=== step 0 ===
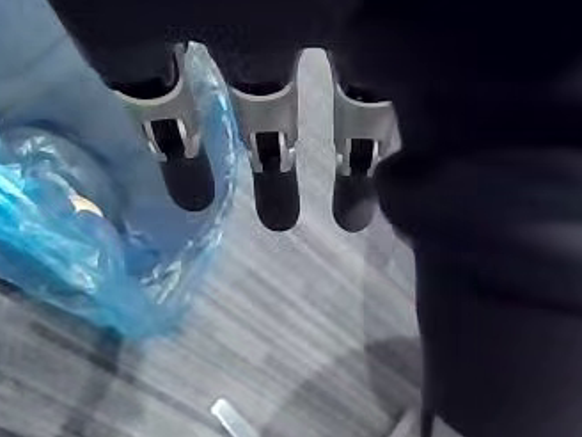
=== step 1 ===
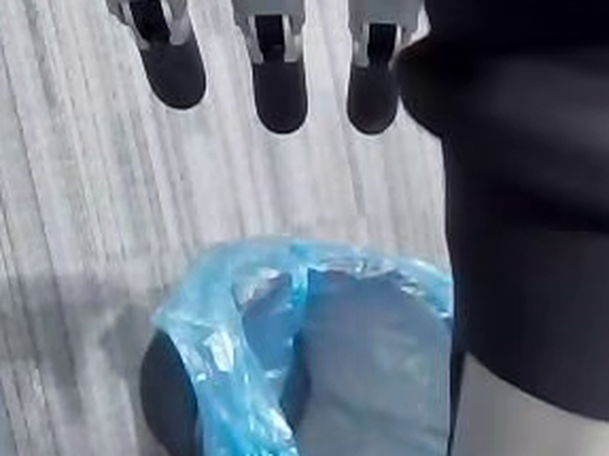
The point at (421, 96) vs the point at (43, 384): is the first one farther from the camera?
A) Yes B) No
B)
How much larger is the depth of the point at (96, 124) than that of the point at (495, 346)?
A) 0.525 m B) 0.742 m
A)
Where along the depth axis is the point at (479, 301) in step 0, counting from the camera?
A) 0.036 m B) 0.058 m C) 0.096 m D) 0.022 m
B)
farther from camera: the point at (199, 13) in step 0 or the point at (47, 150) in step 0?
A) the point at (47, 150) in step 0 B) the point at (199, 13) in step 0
A)
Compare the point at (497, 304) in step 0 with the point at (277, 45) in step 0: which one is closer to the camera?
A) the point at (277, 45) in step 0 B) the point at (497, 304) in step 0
B)
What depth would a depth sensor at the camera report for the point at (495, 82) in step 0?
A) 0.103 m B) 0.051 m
B)
